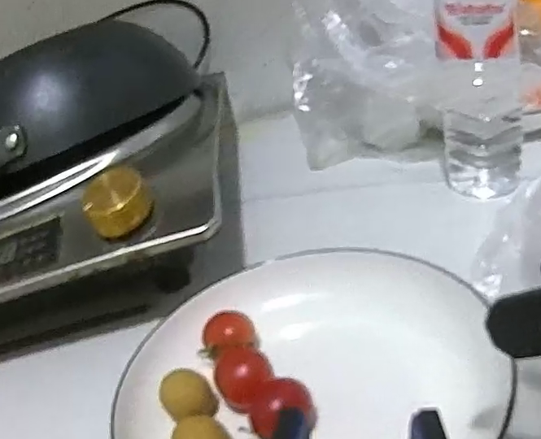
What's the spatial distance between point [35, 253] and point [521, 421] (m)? ~0.286 m
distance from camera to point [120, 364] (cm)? Its depth is about 28.5 cm.
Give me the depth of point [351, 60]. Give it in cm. Point [351, 60] sits about 40.6 cm away.
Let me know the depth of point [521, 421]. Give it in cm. The camera is 18.0 cm from point [521, 421].
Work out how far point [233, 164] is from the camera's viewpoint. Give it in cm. The camera is 53.7 cm from point [233, 164].
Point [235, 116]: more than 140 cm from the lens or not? no
